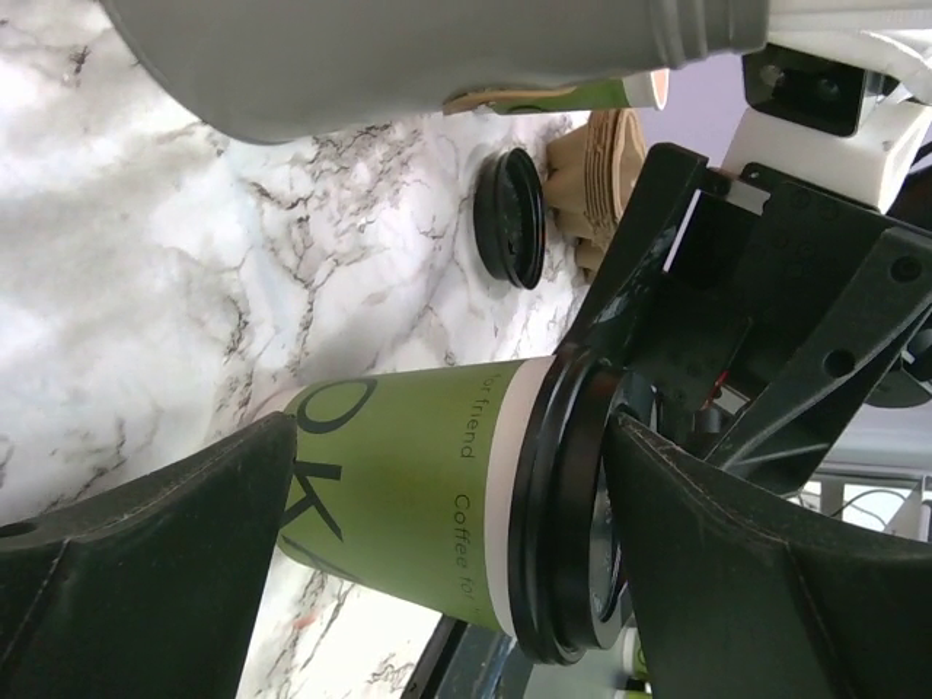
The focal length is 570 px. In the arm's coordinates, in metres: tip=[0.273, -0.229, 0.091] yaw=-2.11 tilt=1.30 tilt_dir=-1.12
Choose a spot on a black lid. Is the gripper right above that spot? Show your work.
Black lid: pixel (522, 232)
Spot straight below the gripper: (228, 421)
Offset right in the picture ≈ 0.249 m
Offset up in the picture ≈ 0.125 m
Picture right, in the arm's axes = (cos(yaw), sin(yaw)) = (cos(-2.11), sin(-2.11)) = (-0.513, -0.858)
Picture up, in the arm's axes = (-sin(yaw), cos(yaw)) = (0.858, -0.513)
Move = offset right * picture right + offset up * picture up = 0.249 * (-0.513, -0.858) + 0.125 * (0.858, -0.513) = (-0.020, -0.278) m
Target = tip + move = (0.273, -0.229) + (-0.020, -0.278) = (0.253, -0.507) m
Distance to move = sqrt((-0.020)^2 + (-0.278)^2) = 0.279 m
Lined up (within 0.02 m)? 0.279 >= 0.02, so no
